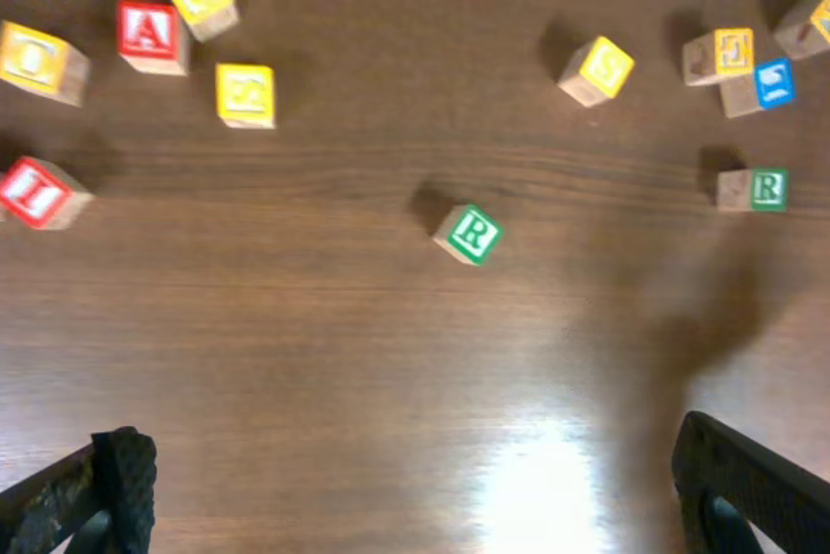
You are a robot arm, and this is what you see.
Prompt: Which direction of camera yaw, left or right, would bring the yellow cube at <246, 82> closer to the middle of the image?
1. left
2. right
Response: 1

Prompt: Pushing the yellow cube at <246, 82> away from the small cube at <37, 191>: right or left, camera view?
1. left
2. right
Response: 2

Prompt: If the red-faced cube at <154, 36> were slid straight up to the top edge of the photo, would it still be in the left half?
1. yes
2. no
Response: 1

